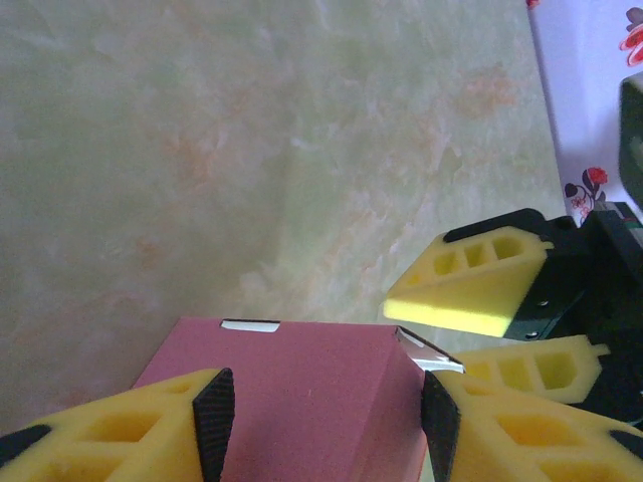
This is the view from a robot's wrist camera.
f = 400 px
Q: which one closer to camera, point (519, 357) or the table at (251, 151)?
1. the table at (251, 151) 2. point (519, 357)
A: 2
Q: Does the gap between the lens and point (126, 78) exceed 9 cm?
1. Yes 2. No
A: 1
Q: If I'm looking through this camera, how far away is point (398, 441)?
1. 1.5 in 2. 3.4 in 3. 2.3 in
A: 2
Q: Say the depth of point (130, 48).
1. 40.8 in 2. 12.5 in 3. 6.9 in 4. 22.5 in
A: 3
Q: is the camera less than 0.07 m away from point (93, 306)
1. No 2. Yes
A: 1
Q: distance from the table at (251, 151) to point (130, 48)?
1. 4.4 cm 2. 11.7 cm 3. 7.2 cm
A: 3
